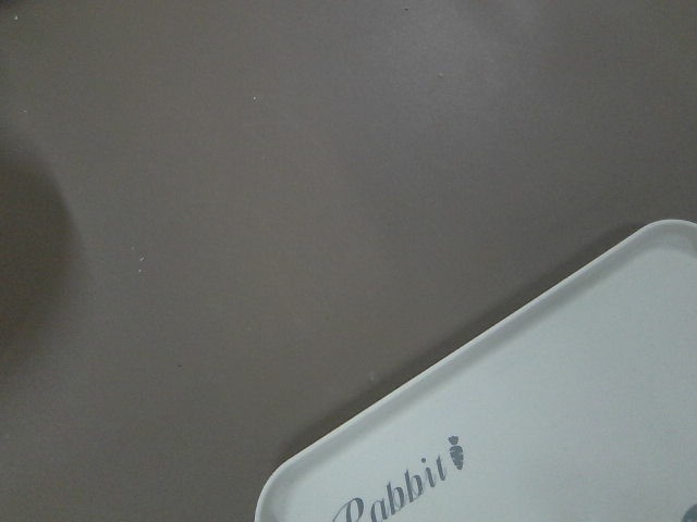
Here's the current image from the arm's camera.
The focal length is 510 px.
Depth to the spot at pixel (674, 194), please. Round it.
12 inches
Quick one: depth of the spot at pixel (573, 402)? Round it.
11 inches
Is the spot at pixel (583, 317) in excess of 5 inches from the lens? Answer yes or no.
yes
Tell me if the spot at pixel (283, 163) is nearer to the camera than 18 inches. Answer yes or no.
yes
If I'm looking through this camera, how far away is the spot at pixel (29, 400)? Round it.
11 inches
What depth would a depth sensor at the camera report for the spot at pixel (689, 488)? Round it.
10 inches
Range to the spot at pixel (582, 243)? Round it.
12 inches
